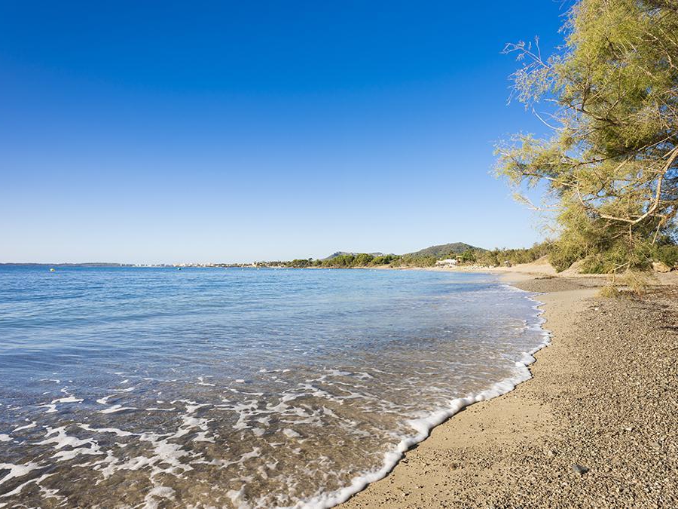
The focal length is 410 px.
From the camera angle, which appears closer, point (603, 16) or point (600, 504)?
point (600, 504)

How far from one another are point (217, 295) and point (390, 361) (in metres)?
24.4

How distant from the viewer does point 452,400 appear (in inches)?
267

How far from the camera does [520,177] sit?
1028 centimetres

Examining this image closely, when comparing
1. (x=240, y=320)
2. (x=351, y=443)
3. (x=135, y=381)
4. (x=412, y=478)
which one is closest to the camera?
(x=412, y=478)

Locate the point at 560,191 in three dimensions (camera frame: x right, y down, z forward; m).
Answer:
(5.14, -1.46, 9.92)

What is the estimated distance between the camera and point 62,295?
30.7 meters

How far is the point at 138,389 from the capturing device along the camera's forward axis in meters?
7.41

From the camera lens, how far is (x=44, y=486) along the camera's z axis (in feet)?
13.4

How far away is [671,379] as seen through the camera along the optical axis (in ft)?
23.5

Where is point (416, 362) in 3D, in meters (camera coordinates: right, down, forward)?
(1.76, 2.49, 9.56)

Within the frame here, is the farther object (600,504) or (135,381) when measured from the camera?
(135,381)

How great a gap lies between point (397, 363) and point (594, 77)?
6994 mm

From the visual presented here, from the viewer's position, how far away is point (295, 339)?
41.9 feet

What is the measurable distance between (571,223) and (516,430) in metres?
6.03

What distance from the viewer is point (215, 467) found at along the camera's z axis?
179 inches

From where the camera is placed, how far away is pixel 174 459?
15.5 feet

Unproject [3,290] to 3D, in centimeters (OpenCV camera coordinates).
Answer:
(-3107, 335, 3555)

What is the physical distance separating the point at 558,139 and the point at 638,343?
5337 mm

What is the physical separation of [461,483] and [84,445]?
4.60 metres

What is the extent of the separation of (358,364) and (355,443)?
424 cm

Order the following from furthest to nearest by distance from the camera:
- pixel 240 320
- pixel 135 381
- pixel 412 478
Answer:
pixel 240 320
pixel 135 381
pixel 412 478
